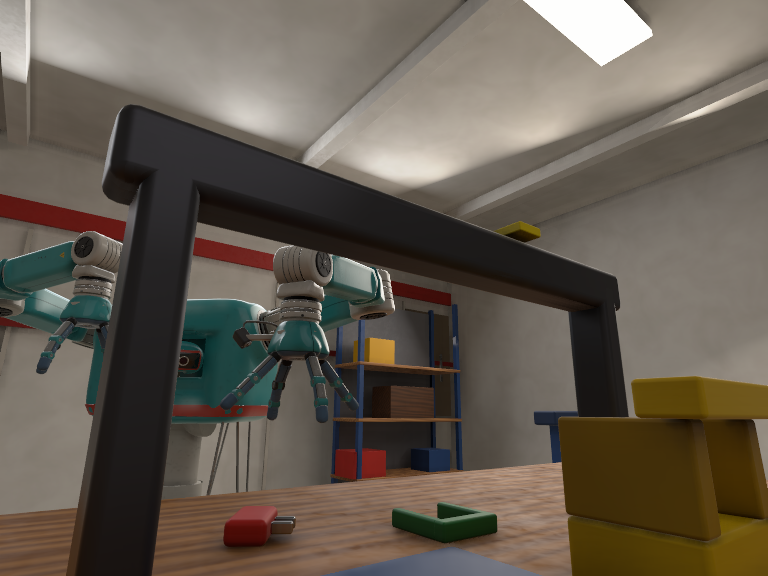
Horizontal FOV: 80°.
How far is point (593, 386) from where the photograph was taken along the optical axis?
63.8cm

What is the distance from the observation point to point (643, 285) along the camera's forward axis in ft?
13.93

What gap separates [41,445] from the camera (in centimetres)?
339.9

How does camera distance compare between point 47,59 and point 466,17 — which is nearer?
point 466,17

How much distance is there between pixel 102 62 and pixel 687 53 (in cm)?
367.3

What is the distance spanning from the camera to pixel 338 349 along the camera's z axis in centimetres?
449.7

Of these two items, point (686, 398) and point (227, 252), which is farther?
point (227, 252)

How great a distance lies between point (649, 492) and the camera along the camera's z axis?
380 mm

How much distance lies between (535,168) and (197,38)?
2887mm

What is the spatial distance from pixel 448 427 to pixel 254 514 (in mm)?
5592

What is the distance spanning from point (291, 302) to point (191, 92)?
10.345 ft

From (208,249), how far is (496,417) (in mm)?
3663

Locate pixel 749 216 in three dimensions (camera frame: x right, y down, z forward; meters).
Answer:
(2.940, -0.575, 3.674)

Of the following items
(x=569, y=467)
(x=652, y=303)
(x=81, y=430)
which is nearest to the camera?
(x=569, y=467)

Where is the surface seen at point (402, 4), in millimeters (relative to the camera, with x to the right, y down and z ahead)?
(101, -1546, 2491)

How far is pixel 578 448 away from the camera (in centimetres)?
43.5

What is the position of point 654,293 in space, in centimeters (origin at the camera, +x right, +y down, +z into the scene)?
(246.2, 5.0, 415.7)

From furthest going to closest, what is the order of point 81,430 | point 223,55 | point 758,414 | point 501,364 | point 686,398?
point 501,364 > point 81,430 > point 223,55 > point 758,414 > point 686,398

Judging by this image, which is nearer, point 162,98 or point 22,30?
point 22,30

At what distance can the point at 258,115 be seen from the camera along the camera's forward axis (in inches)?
135.40

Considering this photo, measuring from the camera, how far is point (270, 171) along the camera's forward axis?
36.5 centimetres

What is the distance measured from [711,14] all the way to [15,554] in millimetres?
3508

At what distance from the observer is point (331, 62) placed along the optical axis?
9.547ft
